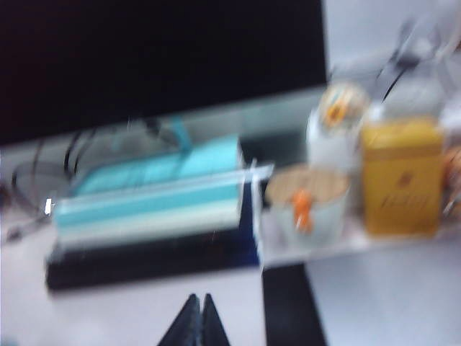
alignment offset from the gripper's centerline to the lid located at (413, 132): right 8.1 inches, down 3.0 inches
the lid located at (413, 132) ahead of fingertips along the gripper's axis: 11.1 inches
